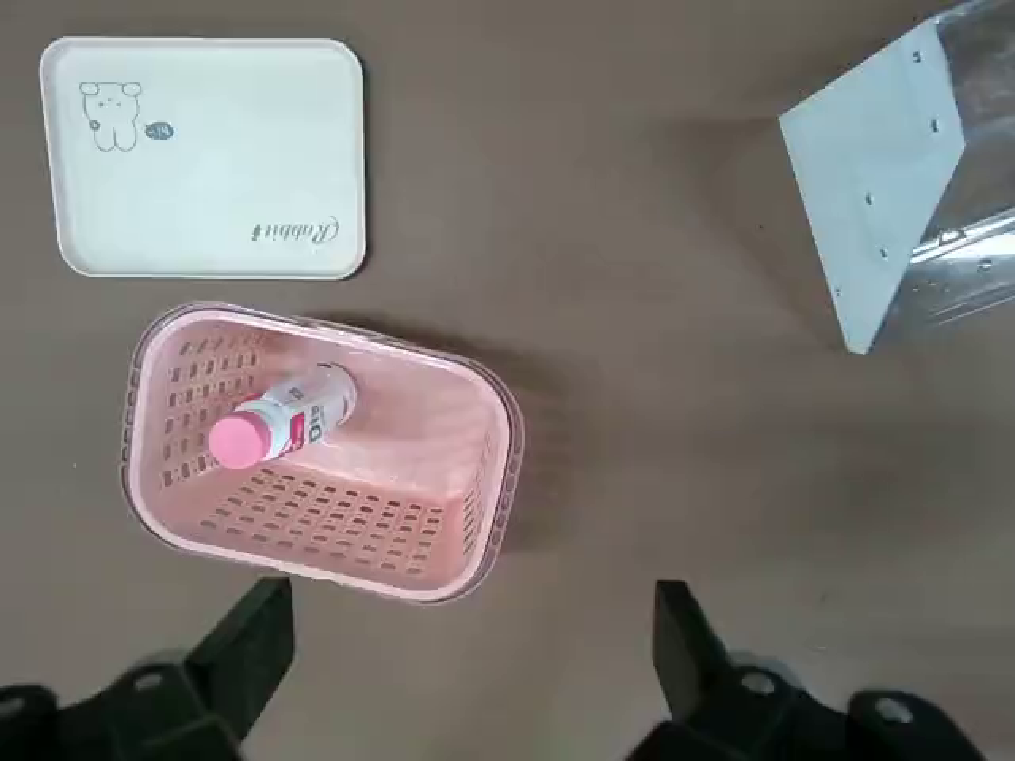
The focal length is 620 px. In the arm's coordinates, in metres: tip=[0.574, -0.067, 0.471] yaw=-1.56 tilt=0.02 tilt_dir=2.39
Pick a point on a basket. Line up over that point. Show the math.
Basket: at (317, 516)
Spot straight below the gripper: (511, 400)
Gap right in the picture ≈ -0.181 m
Gap up in the picture ≈ -0.122 m
Picture right, in the arm's axes = (cos(yaw), sin(yaw)) = (cos(-1.56), sin(-1.56)) = (0.011, -1.000)
Picture up, in the arm's axes = (-sin(yaw), cos(yaw)) = (1.000, 0.011)
Move = gap right × picture right + gap up × picture up = -0.181 × (0.011, -1.000) + (-0.122) × (1.000, 0.011) = (-0.124, 0.180) m
Goal = tip + move = (0.574, -0.067) + (-0.124, 0.180) = (0.450, 0.113) m
Length of the move = √((-0.124)² + 0.180²) = 0.219 m
Already lined up (within 0.02 m)? 0.219 ≥ 0.02, so no
